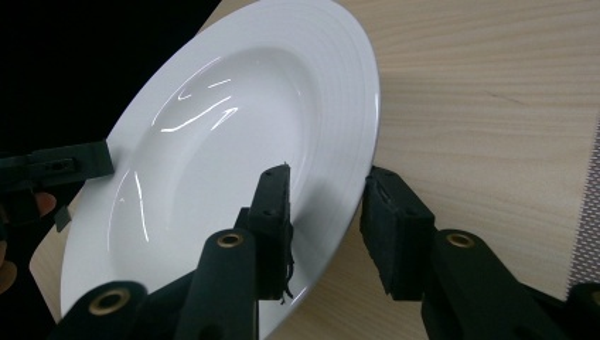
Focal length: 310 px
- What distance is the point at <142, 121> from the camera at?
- Roughly 22.5 centimeters.
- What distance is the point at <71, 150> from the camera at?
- Roughly 19.7 centimeters.
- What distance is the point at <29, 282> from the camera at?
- Roughly 38.0 centimeters.
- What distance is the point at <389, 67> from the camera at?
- Roughly 24.9 centimeters.
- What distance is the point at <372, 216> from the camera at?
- Roughly 8.7 centimeters.
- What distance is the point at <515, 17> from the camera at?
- Roughly 21.4 centimeters.
